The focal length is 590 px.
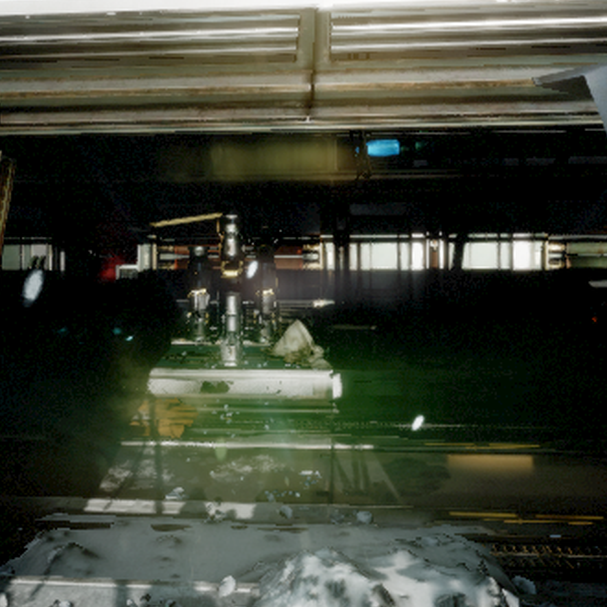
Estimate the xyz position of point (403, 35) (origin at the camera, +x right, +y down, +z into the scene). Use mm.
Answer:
(717, -1921, 3973)

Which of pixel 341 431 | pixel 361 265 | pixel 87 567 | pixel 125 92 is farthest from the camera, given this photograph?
pixel 361 265

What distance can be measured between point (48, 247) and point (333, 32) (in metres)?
8.96

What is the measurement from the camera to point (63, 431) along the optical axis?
7.84m

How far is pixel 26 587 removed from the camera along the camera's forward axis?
399 cm

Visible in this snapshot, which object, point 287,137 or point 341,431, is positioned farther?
point 287,137

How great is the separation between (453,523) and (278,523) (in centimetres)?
157

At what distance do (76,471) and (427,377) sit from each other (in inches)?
198

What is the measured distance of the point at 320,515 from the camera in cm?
574

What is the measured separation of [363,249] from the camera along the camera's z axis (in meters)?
10.9

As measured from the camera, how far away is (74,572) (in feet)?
15.5

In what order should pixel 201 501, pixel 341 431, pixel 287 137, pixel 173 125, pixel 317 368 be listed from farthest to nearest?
pixel 317 368 → pixel 287 137 → pixel 341 431 → pixel 201 501 → pixel 173 125

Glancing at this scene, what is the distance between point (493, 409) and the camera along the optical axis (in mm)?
8818

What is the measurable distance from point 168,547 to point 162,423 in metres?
2.97

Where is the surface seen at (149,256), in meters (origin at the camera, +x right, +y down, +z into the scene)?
(-2.91, -0.94, 11.10)

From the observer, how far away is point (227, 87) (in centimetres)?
296

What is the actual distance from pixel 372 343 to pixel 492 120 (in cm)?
742

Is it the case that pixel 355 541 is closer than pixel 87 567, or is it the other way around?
pixel 87 567

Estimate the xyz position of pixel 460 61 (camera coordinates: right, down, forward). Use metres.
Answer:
(0.84, -1.30, 3.00)

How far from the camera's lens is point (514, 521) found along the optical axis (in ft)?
18.5

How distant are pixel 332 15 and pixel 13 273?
987 cm

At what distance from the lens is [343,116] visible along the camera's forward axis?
108 inches

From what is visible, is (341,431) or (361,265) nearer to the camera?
(341,431)
